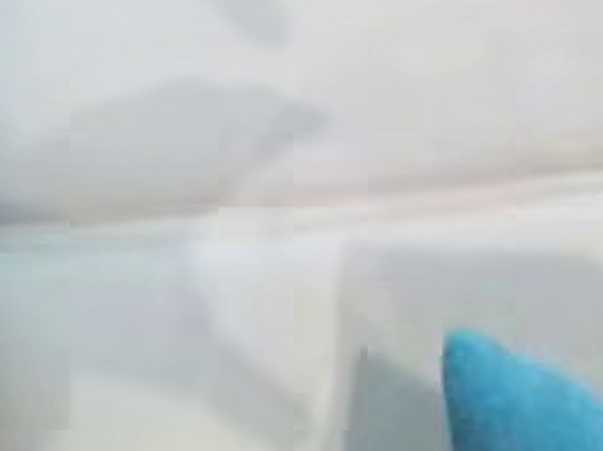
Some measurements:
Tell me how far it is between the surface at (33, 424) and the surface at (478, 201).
~0.150 m

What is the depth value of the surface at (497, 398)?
~0.211 m

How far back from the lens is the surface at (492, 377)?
~0.217 m

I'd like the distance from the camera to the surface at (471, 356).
~0.224 m

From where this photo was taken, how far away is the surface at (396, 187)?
~0.230 m

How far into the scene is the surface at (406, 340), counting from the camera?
~0.232 m

